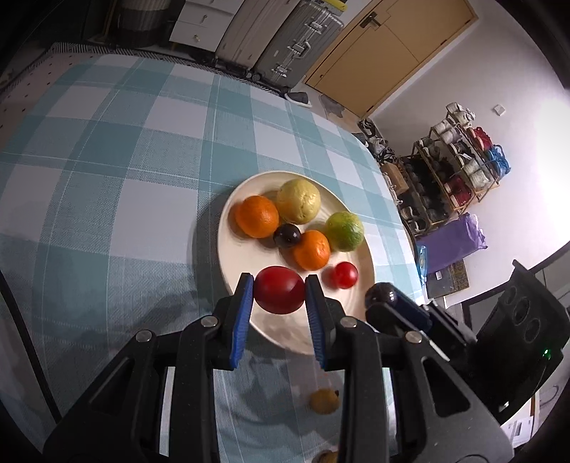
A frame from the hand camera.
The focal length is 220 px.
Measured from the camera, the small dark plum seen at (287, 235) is 21.8 centimetres away.
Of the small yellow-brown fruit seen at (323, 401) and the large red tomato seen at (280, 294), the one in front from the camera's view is the large red tomato.
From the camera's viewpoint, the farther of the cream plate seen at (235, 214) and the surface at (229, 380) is the cream plate seen at (235, 214).
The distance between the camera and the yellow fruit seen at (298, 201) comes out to 22.3 centimetres.
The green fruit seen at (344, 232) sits 25.0 centimetres from the camera.
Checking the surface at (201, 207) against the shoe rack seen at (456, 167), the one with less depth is the surface at (201, 207).
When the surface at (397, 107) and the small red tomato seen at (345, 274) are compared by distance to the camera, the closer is the small red tomato seen at (345, 274).
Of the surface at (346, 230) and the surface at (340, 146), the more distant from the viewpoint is the surface at (340, 146).
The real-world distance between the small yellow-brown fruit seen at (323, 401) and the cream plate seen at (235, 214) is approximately 21.5 centimetres.
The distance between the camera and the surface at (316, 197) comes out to 23.6 centimetres.
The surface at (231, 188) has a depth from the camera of 24.5 centimetres.
